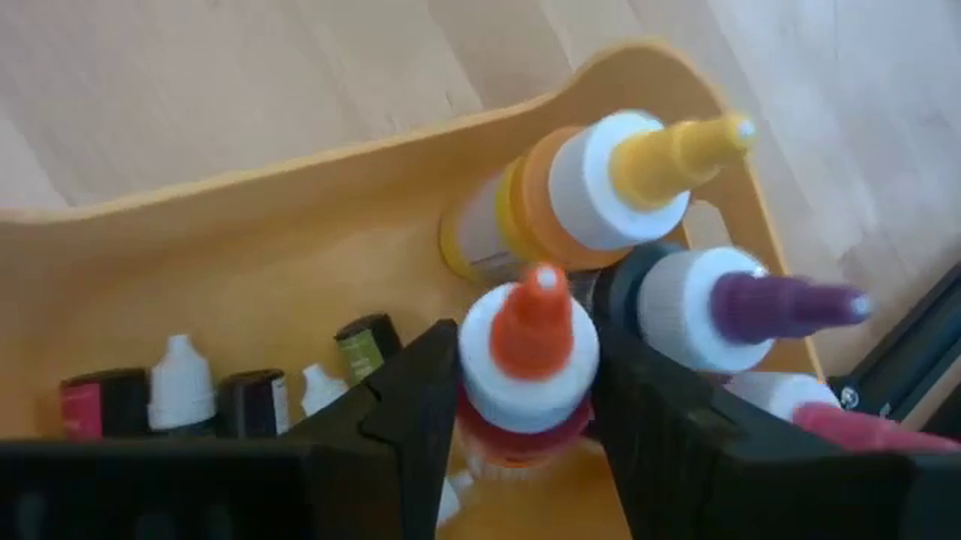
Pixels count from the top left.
If the orange-capped red bottle at pixel (526, 345) stays put and the purple-capped bottle at pixel (751, 306) is nudged sideways toward it, is the purple-capped bottle at pixel (751, 306) nudged right or left?

left

If the arm picks up the purple-capped bottle at pixel (751, 306) and sets it down on the orange-capped red bottle at pixel (526, 345), is its sideways motion in the image leftward?

yes

